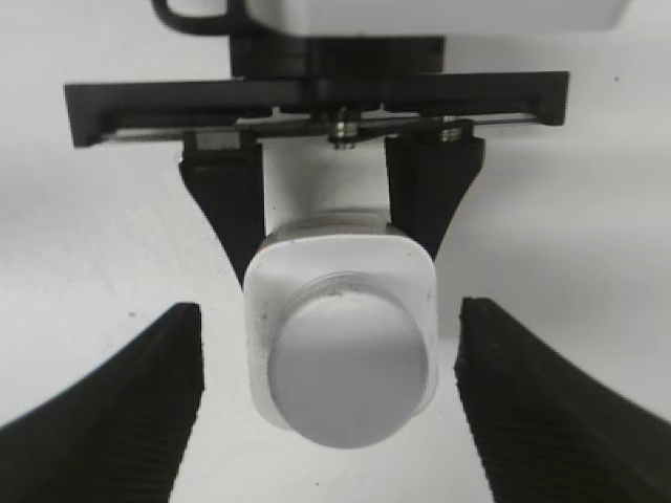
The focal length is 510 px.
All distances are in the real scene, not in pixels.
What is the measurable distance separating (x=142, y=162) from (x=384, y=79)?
0.166m

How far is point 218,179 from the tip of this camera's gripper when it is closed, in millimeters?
61

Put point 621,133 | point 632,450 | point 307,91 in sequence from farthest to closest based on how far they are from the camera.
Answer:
point 621,133 > point 307,91 > point 632,450

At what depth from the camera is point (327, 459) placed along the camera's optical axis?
9.96 inches

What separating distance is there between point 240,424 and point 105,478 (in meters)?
0.192

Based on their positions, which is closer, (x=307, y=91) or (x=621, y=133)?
(x=307, y=91)

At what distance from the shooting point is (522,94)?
16.9 centimetres

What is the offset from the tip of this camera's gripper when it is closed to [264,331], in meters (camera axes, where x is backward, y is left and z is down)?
(-0.018, 0.019, 0.001)

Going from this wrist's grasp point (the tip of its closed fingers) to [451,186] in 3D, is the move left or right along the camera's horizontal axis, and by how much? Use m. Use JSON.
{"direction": "right", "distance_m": 0.037}

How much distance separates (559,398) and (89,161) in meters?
0.245

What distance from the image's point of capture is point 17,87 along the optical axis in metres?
0.259

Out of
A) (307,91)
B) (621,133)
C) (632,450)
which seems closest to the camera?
(632,450)

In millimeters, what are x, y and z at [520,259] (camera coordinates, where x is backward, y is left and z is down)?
(-250, -89, 13)

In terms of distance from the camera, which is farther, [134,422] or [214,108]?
[214,108]

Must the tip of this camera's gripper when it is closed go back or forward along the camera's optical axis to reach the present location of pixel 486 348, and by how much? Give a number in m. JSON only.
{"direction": "back", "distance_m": 0.019}

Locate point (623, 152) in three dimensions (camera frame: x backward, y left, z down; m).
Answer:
(-0.247, -0.136, -0.038)

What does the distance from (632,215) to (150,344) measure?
0.765 feet

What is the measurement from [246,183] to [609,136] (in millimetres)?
186

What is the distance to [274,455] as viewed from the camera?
25.4cm

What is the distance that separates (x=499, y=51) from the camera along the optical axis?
25.0 cm

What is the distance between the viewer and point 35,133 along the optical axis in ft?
0.849

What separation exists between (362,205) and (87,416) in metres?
0.188

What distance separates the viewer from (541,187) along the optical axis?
0.250m

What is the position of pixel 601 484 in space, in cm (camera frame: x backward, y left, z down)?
(-6.3, -3.2, 3.1)

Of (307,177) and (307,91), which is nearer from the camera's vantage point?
(307,91)

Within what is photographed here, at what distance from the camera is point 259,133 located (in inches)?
6.78

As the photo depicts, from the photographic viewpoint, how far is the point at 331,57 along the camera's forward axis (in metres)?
0.127
